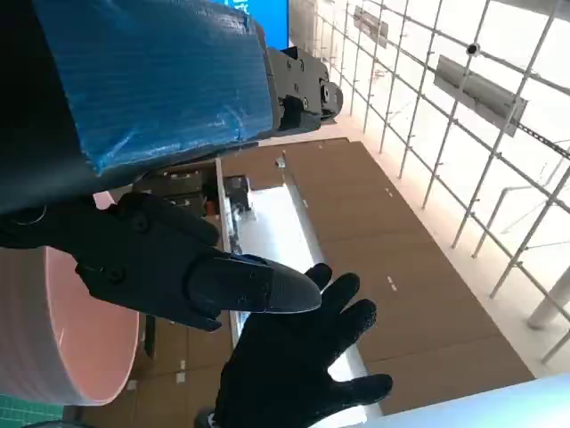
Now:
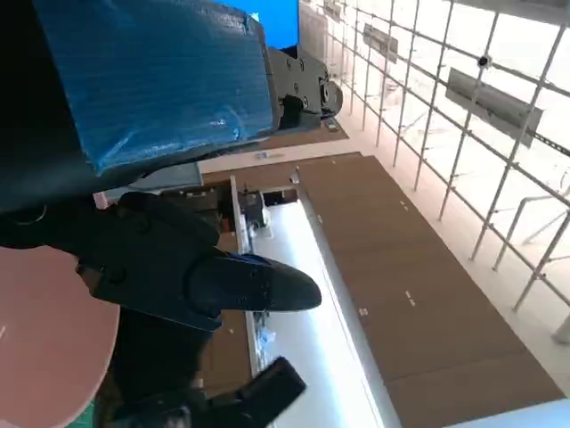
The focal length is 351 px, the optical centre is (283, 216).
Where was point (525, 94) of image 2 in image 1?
[511, 84]
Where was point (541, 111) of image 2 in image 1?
[525, 102]
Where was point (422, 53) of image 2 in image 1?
[412, 38]
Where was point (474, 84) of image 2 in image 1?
[462, 72]
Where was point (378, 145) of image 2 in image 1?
[365, 131]
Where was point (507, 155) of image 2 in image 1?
[491, 145]
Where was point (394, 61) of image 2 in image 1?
[384, 46]
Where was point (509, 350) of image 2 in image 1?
[485, 335]
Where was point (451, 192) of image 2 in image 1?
[435, 180]
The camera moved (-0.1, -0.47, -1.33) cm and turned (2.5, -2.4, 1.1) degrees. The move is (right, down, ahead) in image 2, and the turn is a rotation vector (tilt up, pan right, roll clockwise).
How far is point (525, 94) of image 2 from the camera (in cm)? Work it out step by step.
Match in image 1: (511, 84)
Lens distortion: small
With the camera's turn undone = (511, 84) rotated by (-2.5, 2.4, -1.1) degrees = (526, 93)
Shift in x = 526 - 525 = 1 px, too small to triangulate
Depth by eye ≈ 240.2 cm
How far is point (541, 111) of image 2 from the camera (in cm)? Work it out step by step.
Match in image 1: (525, 102)
Lens distortion: small
With the camera's turn undone = (525, 102) rotated by (-2.5, 2.4, -1.1) degrees = (542, 111)
Shift in x = 542 - 541 = 1 px, too small to triangulate
Depth by eye ≈ 231.5 cm
